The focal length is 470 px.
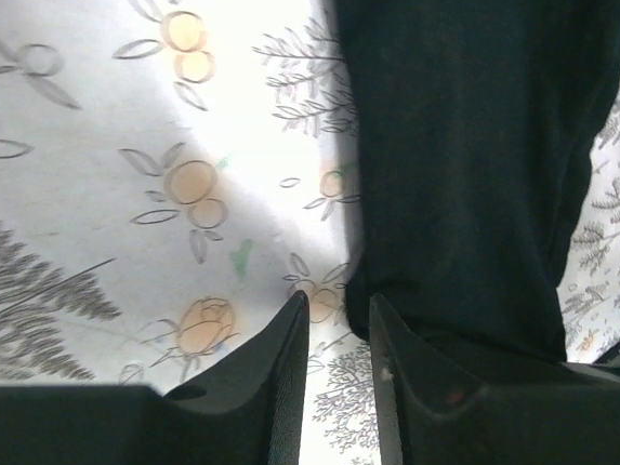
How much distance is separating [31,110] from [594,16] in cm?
18.9

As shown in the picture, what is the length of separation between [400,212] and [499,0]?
7.6 centimetres

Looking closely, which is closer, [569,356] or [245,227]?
[245,227]

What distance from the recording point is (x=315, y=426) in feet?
0.573

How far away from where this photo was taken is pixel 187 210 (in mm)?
128

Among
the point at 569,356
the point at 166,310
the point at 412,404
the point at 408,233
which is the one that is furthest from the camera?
the point at 569,356

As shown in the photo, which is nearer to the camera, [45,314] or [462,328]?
[45,314]

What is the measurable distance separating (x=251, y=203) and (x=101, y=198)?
0.127ft

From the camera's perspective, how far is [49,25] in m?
0.103

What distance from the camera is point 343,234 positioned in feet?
0.501

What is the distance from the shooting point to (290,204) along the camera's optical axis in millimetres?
141

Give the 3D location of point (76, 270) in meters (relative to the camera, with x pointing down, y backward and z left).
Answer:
(0.010, -0.120, 0.058)

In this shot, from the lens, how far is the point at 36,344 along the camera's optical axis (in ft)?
0.399

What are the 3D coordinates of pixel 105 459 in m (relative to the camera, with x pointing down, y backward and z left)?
(0.016, -0.033, 0.014)

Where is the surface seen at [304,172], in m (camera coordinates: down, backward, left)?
(-0.018, -0.140, 0.001)

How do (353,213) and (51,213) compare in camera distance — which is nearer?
(51,213)

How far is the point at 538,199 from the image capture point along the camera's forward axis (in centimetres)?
18.1

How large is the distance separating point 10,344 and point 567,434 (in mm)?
128

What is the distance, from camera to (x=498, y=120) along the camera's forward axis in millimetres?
160

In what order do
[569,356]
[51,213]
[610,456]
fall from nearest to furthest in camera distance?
1. [610,456]
2. [51,213]
3. [569,356]

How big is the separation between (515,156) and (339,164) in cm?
7.2

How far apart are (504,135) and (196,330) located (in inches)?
4.88

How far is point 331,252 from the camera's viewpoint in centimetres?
15.3
